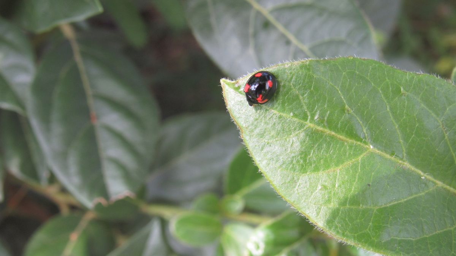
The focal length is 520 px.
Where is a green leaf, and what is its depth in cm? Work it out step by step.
Position in the image: (93, 122)
Endpoints: (67, 45), (119, 197)
Size in the image = sqrt((119 - 67)^2 + (197 - 45)^2) = 161 px
True size ≈ 3.2 cm
Depth = focal length * true size / size in the image = 520 * 3.2 / 161 = 10.3 cm
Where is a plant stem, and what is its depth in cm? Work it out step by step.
Position in the image: (178, 210)
Endpoints: (139, 207), (271, 219)
Size in the image = sqrt((271 - 139)^2 + (219 - 207)^2) = 133 px
True size ≈ 2.9 cm
Depth = focal length * true size / size in the image = 520 * 2.9 / 133 = 11.3 cm
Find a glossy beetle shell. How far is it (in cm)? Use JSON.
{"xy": [260, 88], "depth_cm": 6.4}
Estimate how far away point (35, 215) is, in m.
0.123
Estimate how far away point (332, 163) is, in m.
0.064
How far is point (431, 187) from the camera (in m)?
0.065
